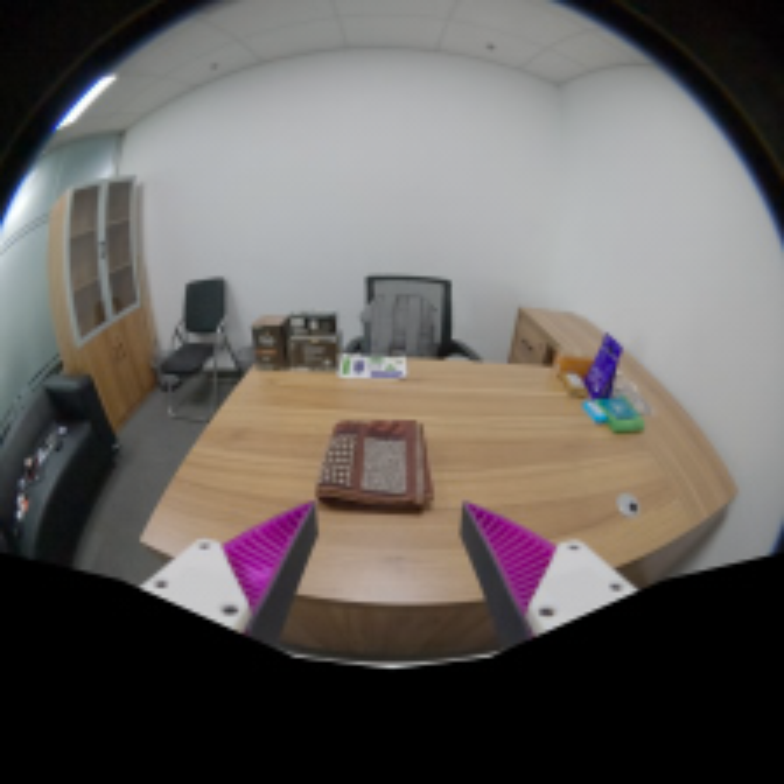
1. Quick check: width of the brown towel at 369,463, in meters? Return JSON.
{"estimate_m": 0.175}
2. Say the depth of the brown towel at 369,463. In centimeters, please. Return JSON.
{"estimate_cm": 51.8}
